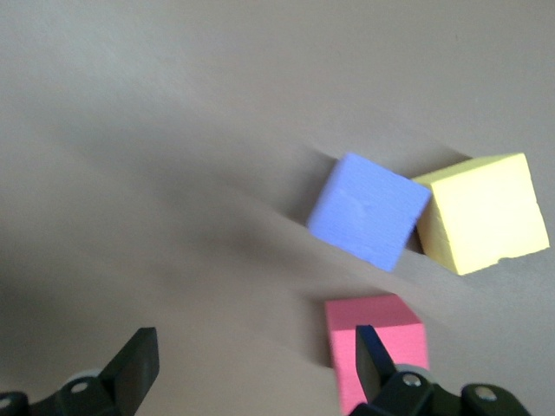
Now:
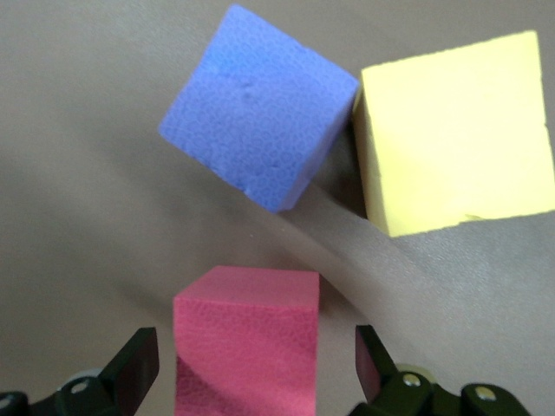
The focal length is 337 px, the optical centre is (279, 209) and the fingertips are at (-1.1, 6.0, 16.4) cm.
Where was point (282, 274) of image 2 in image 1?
[377, 301]
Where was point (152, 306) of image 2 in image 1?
[281, 337]
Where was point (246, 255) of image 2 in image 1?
[339, 287]
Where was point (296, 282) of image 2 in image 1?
[394, 307]
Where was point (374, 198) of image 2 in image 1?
[440, 251]
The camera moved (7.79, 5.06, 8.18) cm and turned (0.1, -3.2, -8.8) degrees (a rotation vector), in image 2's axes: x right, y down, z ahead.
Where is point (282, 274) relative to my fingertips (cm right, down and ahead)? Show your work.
Match in image 1: (377, 301)
Lens distortion: small
Corrected for the turn = (377, 301) rotated by (-0.1, 3.2, 8.8) degrees = (382, 319)
Shift in x = 382 − 282 = 100 px
Pixels from centre = 382 − 279 = 103 px
Depth = (focal length × move right − pixels from centre × move ahead) / shift = (337 × 7.79 − 103 × 8.18) / 100 = (2625.23 − 842.54) / 100 = 1782.69 / 100 = 17.8 cm
Right of the camera = (x − centre x) × depth / focal length = (282 − 279) × 17.8 / 337 = 0.2 cm
Down from the camera = (y − centre y) × depth / focal length = (274 − 209) × 17.8 / 337 = 3.4 cm
Offset = (right, down, depth) − fingertips = (0.2, 3.4, 17.8) − (-1.1, 6.0, 16.4) = (1.3, -2.6, 1.4) cm
Between the fingers? no
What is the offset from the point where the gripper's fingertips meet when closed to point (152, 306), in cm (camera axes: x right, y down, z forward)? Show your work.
Match in image 1: (281, 337)
Lens distortion: small
Corrected for the turn = (281, 337) rotated by (-0.1, 3.2, 8.8) degrees = (280, 338)
Shift in x = 280 − 152 = 128 px
Pixels from centre = 280 − 279 = 1 px
Depth = (focal length × move right − pixels from centre × move ahead) / shift = (337 × 7.79 − 1 × 8.18) / 128 = (2625.23 − 8.18) / 128 = 2617.05 / 128 = 20.4 cm
Right of the camera = (x − centre x) × depth / focal length = (152 − 279) × 20.4 / 337 = -7.7 cm
Down from the camera = (y − centre y) × depth / focal length = (306 − 209) × 20.4 / 337 = 5.9 cm
Offset = (right, down, depth) − fingertips = (-7.7, 5.9, 20.4) − (-1.1, 6.0, 16.4) = (-6.6, -0.1, 4.0) cm
Between the fingers? no
